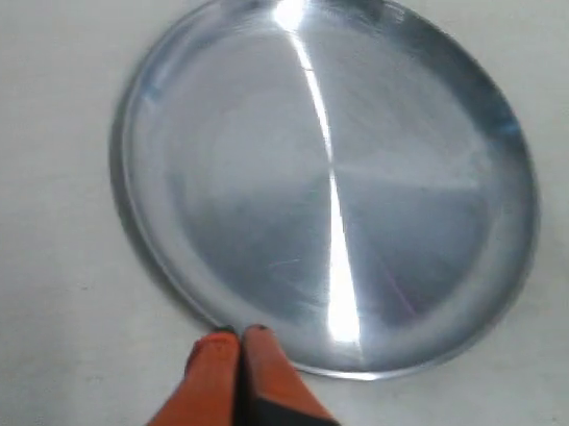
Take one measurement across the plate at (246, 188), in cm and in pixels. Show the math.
Real size ≈ 25.4 cm
Edges: (114, 190), (536, 190)
Size in the image = 536 - 114 = 422 px
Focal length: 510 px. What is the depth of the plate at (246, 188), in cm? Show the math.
Depth = focal length * real size / size in the image = 510 * 25.4 / 422 = 30.7 cm
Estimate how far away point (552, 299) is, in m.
0.306
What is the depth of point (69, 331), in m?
0.257
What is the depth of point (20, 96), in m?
0.294
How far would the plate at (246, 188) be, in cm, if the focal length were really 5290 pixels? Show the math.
Depth = focal length * real size / size in the image = 5290 * 25.4 / 422 = 318.4 cm
